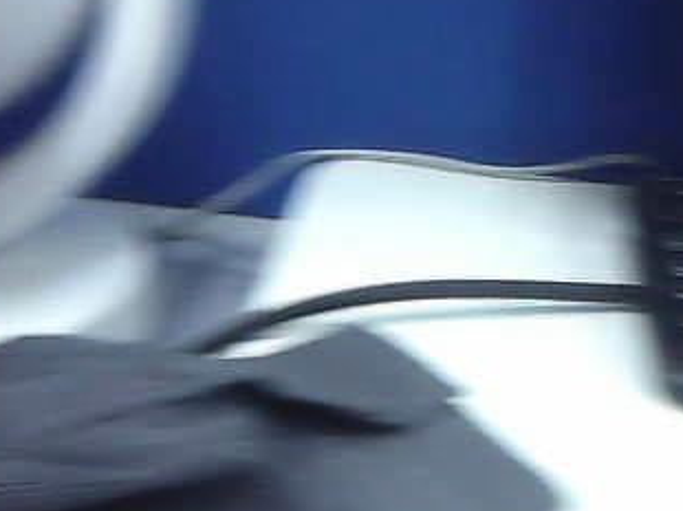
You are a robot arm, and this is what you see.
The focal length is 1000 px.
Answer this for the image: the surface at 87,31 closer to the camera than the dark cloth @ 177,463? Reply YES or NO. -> NO
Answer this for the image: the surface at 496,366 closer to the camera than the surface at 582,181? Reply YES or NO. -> YES
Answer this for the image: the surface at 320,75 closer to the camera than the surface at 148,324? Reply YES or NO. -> NO
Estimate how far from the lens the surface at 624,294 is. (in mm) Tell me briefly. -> Looks like 390 mm.
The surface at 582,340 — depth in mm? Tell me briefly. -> The camera is 375 mm from the surface at 582,340.
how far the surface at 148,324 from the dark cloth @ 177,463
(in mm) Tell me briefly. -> I'd say 179 mm.
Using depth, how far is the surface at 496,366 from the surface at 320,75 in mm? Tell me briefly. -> Best guess: 232 mm.
